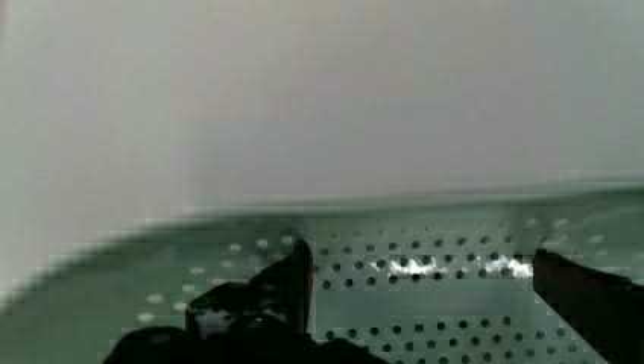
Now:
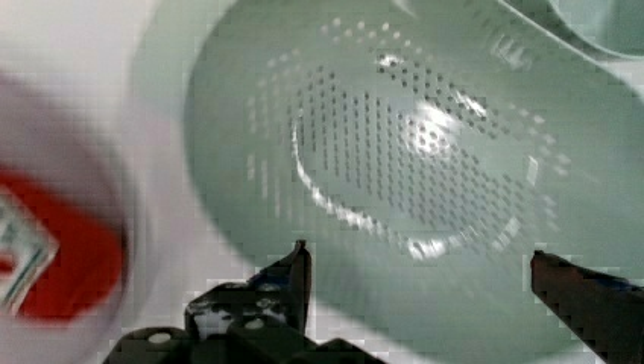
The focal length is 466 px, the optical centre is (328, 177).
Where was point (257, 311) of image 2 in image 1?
on the gripper
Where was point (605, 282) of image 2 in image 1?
on the gripper
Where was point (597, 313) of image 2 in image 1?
on the gripper
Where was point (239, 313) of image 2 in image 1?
on the gripper
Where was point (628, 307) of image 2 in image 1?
on the gripper
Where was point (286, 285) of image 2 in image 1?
on the gripper
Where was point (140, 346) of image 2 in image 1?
on the gripper
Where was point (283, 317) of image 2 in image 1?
on the gripper
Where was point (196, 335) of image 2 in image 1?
on the gripper
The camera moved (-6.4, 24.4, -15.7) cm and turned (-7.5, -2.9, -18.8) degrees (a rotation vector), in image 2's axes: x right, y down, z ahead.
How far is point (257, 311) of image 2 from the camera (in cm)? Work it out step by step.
In image 1: it moves with the camera, so can't triangulate
Estimated depth ≈ 10.7 cm
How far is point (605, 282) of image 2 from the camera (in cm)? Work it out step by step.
In image 1: it moves with the camera, so can't triangulate
Estimated depth ≈ 13.3 cm
